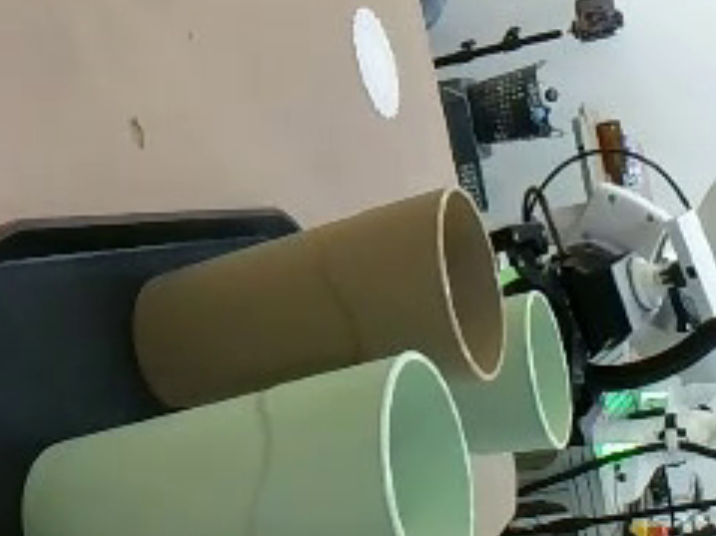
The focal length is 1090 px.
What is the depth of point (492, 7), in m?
3.163
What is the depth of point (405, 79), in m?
0.973
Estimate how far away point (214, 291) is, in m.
0.463
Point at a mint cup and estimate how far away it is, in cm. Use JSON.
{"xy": [325, 489], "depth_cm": 33.8}
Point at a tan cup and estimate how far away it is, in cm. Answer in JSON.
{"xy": [396, 279], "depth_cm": 43.1}
